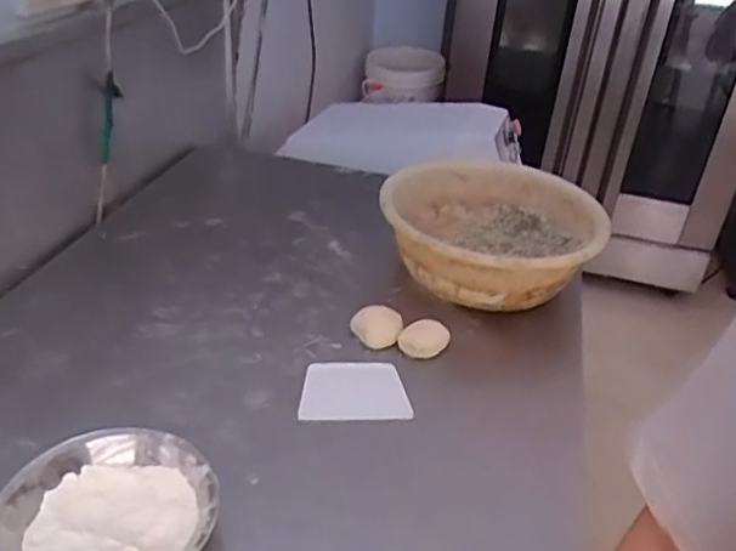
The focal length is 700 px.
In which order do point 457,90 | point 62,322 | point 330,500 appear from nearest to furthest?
point 330,500, point 62,322, point 457,90

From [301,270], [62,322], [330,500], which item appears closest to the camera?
[330,500]

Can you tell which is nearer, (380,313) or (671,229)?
(380,313)

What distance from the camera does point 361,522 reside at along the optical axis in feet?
2.253

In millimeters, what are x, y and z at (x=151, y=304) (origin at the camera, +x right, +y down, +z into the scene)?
(-292, 38, 941)

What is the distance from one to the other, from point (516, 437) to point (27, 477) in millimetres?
495

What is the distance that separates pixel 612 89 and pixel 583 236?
4.099ft

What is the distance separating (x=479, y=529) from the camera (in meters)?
0.674

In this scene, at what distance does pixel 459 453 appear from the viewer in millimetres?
761

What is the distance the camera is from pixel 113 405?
76.2cm

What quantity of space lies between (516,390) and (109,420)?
47.1 cm

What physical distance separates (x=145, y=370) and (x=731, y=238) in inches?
77.68

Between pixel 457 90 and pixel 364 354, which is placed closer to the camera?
pixel 364 354

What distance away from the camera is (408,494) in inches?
28.18

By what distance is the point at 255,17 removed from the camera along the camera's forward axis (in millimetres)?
1559

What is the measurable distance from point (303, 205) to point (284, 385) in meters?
0.462

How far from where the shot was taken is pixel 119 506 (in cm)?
65.7

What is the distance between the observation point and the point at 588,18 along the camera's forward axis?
2.005 metres

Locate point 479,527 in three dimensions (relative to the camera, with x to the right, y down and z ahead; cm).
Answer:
(10.8, 24.4, 67.7)

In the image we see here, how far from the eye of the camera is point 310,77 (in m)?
2.059

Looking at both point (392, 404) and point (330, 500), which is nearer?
point (330, 500)

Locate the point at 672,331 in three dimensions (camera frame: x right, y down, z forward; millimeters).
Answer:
(944, 175, 2168)

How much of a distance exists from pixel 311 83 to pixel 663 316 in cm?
128.9
